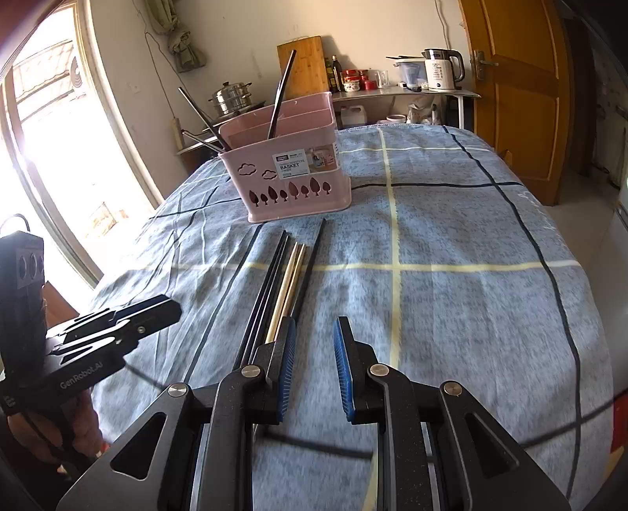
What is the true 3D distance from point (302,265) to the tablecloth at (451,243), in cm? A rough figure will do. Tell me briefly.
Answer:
The real-world distance between point (302,265) and the tablecloth at (451,243) is approximately 15 centimetres.
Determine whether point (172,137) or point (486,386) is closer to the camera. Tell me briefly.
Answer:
Between point (172,137) and point (486,386), the lens is nearest to point (486,386).
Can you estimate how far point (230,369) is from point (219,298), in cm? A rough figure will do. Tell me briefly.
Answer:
Point (230,369) lies at a distance from point (219,298) of about 8 centimetres.
